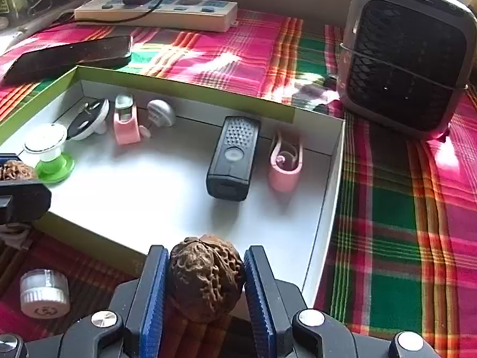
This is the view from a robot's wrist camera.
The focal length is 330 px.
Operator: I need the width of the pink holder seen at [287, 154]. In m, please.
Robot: 0.02
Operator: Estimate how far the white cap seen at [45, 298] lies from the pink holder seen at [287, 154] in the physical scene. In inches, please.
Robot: 7
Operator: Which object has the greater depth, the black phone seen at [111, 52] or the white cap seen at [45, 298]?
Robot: black phone
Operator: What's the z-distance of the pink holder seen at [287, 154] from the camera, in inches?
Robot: 9
